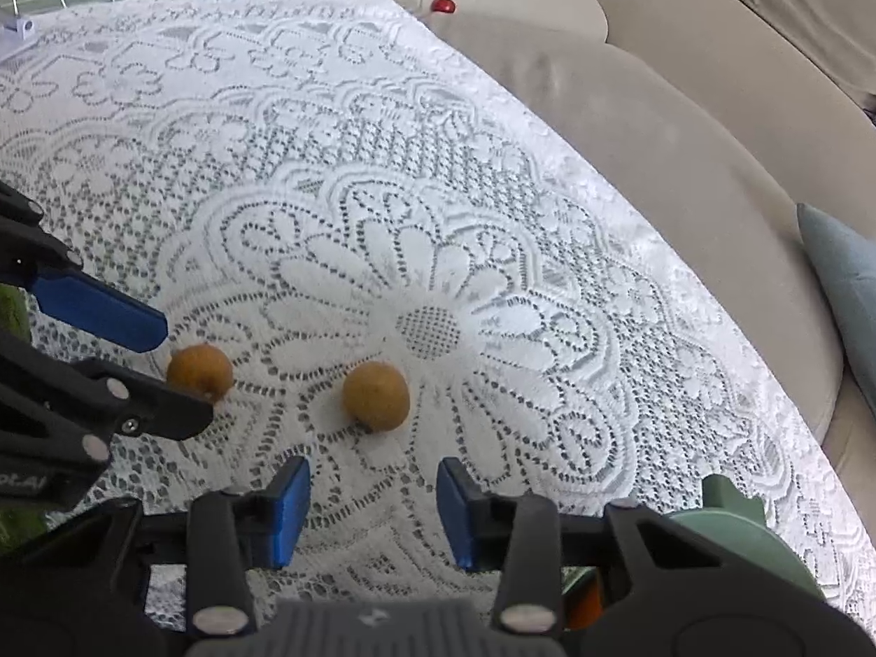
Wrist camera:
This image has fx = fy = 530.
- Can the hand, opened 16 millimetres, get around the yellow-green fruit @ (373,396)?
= no
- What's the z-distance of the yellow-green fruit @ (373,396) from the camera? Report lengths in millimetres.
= 200
